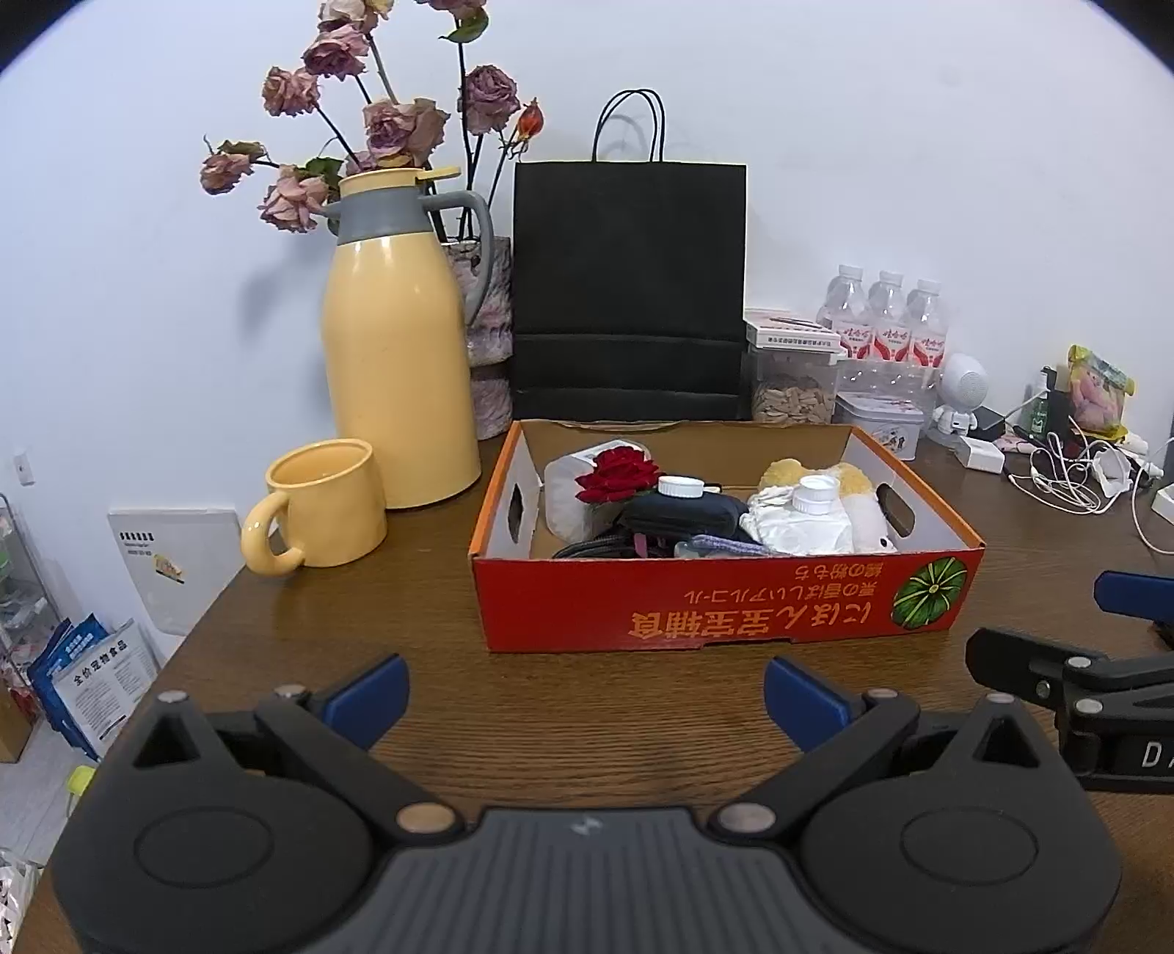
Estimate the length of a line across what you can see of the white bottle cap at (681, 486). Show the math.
Physical size ≈ 3.1 cm
Edges: (657, 484), (704, 489)
Apparent size = sqrt((704 - 657)^2 + (489 - 484)^2) = 47 px
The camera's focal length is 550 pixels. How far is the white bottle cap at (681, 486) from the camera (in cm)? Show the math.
Distance from the camera = focal length * physical size / apparent size = 550 * 3.1 / 47 = 36.3 cm
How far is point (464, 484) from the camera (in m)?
0.519
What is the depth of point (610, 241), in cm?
52.8
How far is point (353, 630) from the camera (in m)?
0.347
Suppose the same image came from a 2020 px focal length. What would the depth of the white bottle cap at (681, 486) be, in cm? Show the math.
Distance from the camera = focal length * physical size / apparent size = 2020 * 3.1 / 47 = 133.2 cm
